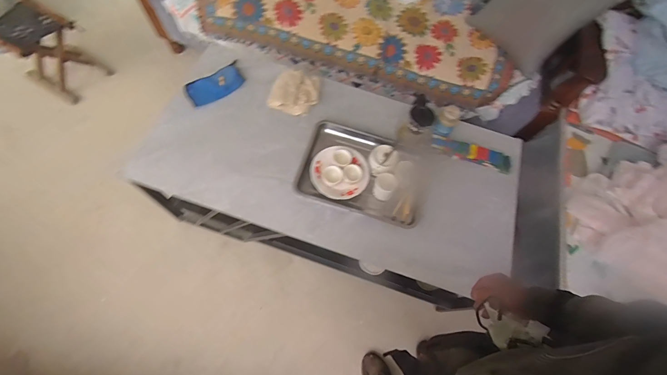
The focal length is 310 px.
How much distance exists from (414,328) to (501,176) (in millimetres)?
674

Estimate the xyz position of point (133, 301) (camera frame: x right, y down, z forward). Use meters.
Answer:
(-0.776, 0.444, 1.223)

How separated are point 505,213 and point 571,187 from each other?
328mm

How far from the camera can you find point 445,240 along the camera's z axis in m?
0.942

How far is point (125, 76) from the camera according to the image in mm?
1599

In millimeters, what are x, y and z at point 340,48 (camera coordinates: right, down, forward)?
(28, -583, 1321)

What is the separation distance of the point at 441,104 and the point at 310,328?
1.070 metres

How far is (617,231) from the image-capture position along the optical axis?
3.306 feet

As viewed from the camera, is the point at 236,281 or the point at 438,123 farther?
the point at 236,281

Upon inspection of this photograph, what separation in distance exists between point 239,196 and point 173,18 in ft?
3.273

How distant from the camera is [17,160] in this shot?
1368 mm

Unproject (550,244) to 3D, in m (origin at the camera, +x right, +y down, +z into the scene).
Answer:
(0.769, 0.204, 1.115)

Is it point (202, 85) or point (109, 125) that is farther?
point (109, 125)

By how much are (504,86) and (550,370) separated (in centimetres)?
125.1

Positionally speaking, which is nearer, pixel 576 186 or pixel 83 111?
pixel 576 186

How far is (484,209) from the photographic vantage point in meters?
1.026

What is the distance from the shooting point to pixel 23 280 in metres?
1.213

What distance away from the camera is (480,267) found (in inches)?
36.55

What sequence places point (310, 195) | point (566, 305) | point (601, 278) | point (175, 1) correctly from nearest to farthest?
point (566, 305), point (310, 195), point (601, 278), point (175, 1)

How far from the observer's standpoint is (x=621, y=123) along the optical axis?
48.04 inches

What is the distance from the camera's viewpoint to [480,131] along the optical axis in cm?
109.9

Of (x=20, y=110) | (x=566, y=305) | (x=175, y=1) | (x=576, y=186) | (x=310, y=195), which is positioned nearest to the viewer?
(x=566, y=305)

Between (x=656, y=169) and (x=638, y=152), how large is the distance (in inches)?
4.00
